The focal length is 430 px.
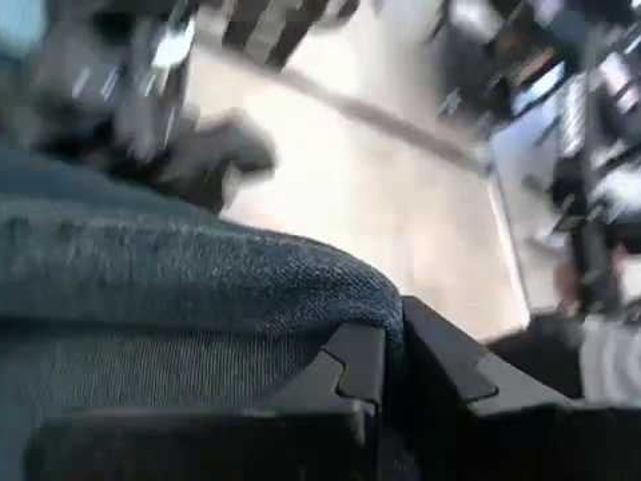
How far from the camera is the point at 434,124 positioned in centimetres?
249.9

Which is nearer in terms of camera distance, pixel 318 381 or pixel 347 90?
pixel 318 381

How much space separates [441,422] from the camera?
0.068 m

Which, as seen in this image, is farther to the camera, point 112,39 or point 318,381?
point 112,39

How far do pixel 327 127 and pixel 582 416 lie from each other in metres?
2.000

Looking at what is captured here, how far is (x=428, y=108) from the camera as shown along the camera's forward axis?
2543 millimetres

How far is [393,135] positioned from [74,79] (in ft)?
6.906

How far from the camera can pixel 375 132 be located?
2.145 meters

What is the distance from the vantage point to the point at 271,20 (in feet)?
2.543

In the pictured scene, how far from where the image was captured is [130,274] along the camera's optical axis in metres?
0.104

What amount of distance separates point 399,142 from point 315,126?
1.745ft

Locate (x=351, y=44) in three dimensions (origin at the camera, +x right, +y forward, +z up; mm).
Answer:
(175, 2367, 1073)

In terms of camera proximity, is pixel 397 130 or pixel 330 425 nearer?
pixel 330 425

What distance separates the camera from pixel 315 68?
2100 mm

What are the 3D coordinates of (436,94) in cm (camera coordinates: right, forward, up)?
(72.5, 266.5, 91.6)

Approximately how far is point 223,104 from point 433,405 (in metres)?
1.741

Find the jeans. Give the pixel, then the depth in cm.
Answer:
(370, 314), 8.8 cm

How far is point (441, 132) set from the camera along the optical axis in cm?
249.3
